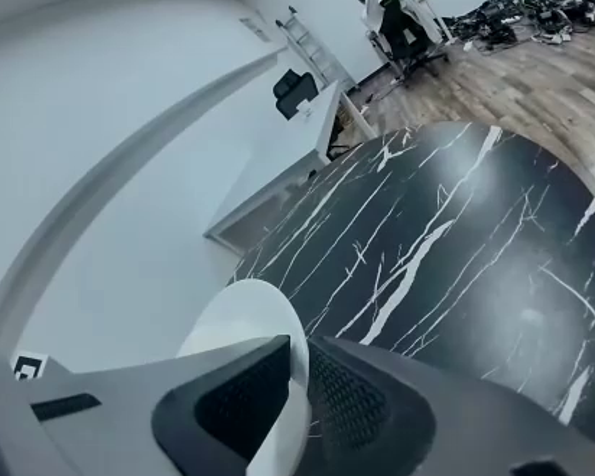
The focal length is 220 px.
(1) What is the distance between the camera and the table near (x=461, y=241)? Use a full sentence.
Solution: The table near (x=461, y=241) lies at roughly 22.4 cm from the camera.
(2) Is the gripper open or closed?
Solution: The gripper is closed, with its fingers pinching the edge of a white object.
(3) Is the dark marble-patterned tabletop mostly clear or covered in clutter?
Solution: The dark tabletop is mostly clear.
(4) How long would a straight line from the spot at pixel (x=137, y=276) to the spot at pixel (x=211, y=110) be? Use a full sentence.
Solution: Measured in 3D, the distance from the spot at pixel (x=137, y=276) to the spot at pixel (x=211, y=110) is 147.4 cm.
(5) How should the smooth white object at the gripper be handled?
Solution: Hold it with a steady, gentle grip and move it slowly so it doesn't slip or hit the table.
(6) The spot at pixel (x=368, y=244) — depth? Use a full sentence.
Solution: The picture puts the spot at pixel (x=368, y=244) at a depth of 33.9 cm.
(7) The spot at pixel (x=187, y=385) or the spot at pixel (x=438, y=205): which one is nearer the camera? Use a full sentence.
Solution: Between the spot at pixel (x=187, y=385) and the spot at pixel (x=438, y=205), the one that comes first in depth is the spot at pixel (x=187, y=385).
